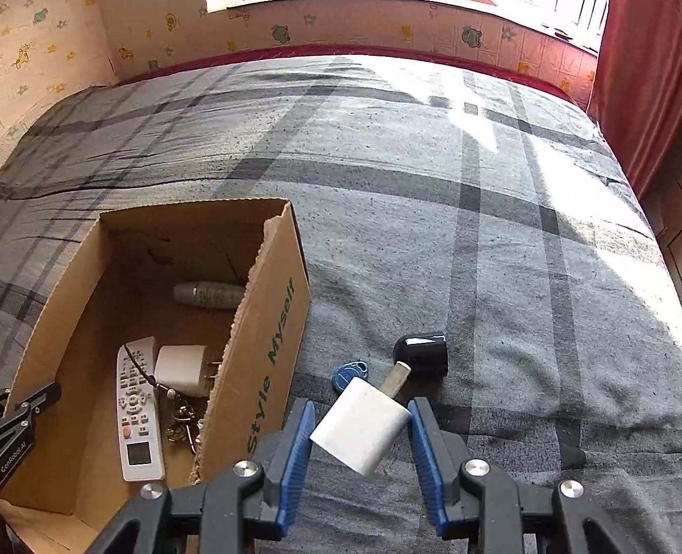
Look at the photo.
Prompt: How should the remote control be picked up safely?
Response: Grip it gently across its narrow sides, keeping clear of the buttons and the screen.

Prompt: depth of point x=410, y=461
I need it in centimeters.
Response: 21.4 cm

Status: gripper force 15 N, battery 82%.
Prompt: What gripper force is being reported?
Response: 15 N

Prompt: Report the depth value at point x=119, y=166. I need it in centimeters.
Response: 52.9 cm

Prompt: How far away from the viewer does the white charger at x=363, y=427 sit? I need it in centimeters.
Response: 10.2 cm

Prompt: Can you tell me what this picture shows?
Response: A gripper with blue-padded fingers is at a small white block-shaped item on a grey plaid bedspread, beside an open cardboard box with a few things inside.

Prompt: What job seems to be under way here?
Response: Apparently moving small items between the bed and a box.

